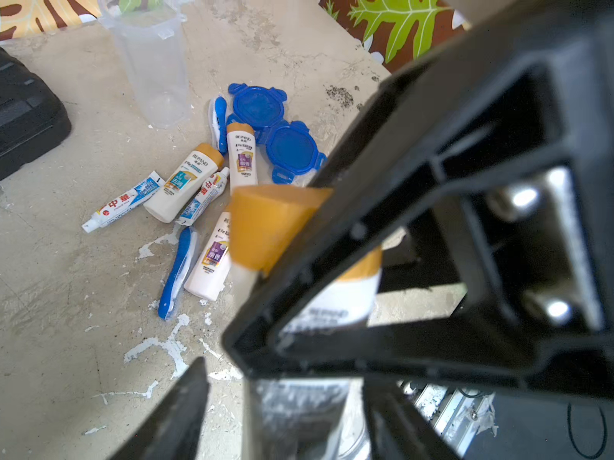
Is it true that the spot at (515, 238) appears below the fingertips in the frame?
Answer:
no
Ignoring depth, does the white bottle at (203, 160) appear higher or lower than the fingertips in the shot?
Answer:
higher
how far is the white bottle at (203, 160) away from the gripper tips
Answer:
0.31 meters
